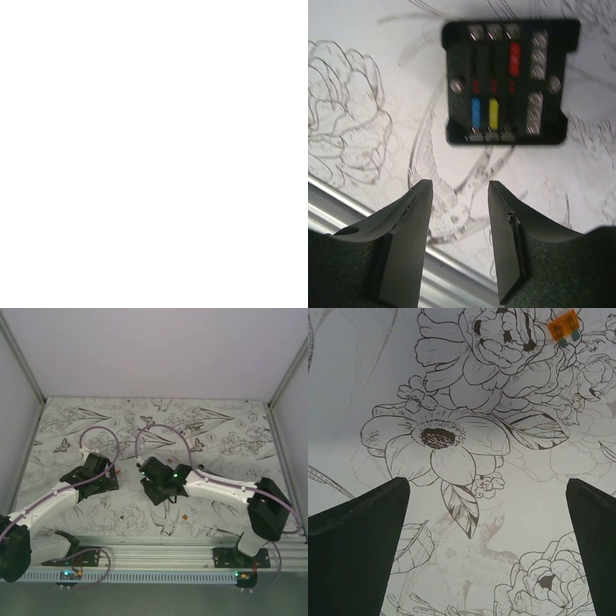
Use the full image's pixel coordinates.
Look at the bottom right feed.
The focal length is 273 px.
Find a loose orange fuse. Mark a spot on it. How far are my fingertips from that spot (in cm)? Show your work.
Where the fingertips would meet: at (478, 483), depth ≈ 15.0 cm
Loose orange fuse: at (564, 325), depth ≈ 17.4 cm
Ahead = object depth - fingertip depth = 17.4 - 15.0 = 2.4 cm
Right of the fingertips ≈ 5.4 cm
Down from the fingertips ≈ -9.8 cm
Distance = √(ahead² + right² + down²) = √(2.4² + 5.4² + (-9.8)²) = 11.4 cm
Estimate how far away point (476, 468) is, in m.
0.197
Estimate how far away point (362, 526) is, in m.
0.097
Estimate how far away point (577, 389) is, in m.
0.189
